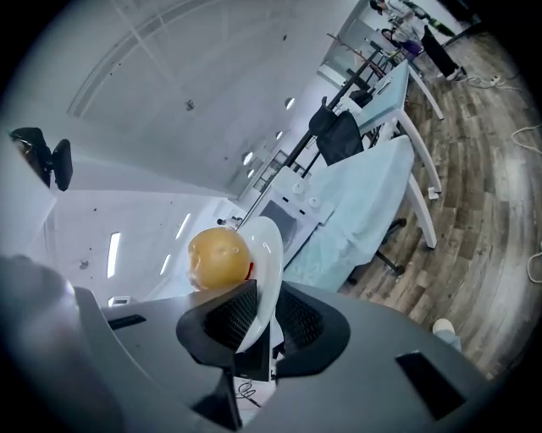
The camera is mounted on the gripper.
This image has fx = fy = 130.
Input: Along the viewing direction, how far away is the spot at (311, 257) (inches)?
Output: ~16.2 in
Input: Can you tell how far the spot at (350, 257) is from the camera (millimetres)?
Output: ~318 mm
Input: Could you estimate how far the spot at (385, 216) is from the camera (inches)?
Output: ~12.1 in
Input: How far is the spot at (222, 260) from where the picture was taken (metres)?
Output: ~0.105 m
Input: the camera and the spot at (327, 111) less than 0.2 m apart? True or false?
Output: false
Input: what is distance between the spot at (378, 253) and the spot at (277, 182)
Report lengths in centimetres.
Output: ~85.3 cm
